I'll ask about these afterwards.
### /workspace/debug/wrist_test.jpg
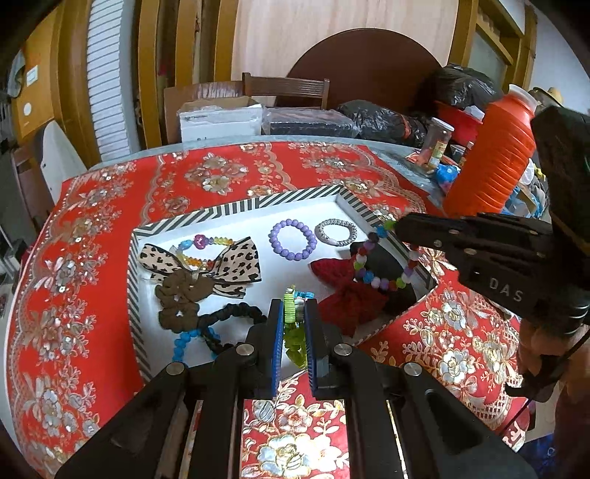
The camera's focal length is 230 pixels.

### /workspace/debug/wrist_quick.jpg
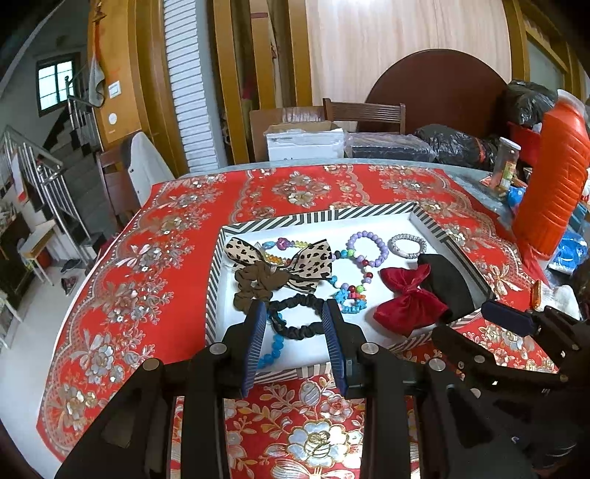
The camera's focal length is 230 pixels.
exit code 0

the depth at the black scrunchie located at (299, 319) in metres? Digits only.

0.244

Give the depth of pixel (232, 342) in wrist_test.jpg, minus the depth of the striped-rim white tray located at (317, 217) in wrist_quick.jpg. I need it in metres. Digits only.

-0.144

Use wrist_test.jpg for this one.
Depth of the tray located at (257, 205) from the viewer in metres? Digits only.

0.315

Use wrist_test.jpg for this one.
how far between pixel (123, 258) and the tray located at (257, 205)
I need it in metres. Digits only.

0.211

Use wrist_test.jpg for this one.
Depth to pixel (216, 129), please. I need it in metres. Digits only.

0.589

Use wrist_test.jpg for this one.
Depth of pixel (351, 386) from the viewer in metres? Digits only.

0.062

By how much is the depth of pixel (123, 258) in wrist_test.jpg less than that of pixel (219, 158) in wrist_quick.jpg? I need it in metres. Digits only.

0.892

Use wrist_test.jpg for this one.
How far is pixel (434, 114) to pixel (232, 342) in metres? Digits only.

1.446

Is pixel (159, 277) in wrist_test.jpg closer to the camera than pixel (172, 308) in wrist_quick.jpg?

yes

